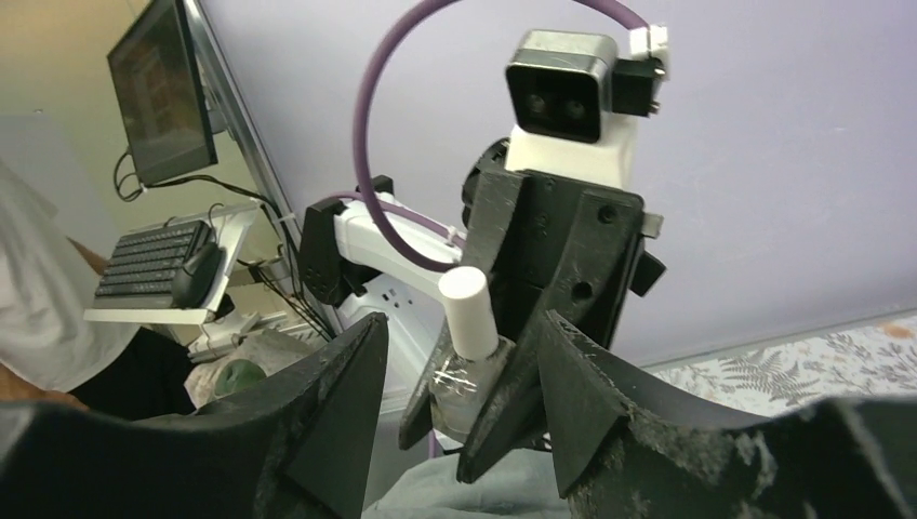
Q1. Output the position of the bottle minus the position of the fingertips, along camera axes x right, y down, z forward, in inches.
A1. (0.1, 0.8, 0.6)

